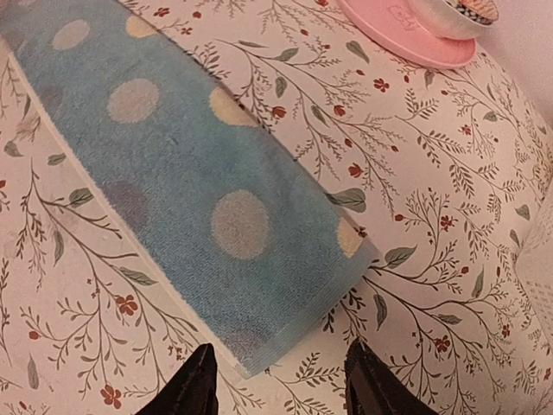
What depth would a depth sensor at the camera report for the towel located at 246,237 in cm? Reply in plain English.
Roughly 20.3 centimetres.
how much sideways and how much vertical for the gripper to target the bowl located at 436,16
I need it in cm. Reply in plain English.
Translate 17.2 centimetres to the right and 16.9 centimetres up.
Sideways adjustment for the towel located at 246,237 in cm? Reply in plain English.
Best guess: 2.3 centimetres to the left.
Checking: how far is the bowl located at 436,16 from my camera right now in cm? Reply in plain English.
It's about 24.2 centimetres away.
